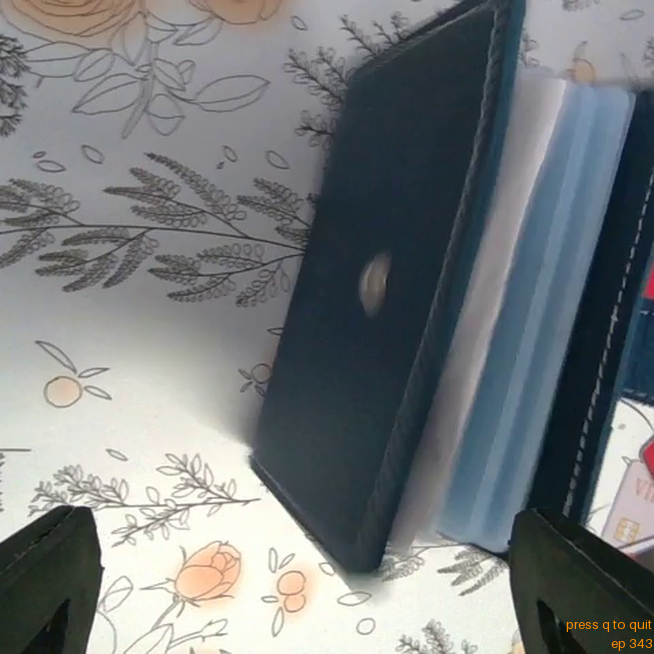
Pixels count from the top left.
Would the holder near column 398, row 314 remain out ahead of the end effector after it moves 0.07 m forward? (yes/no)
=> no
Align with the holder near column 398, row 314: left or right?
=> right
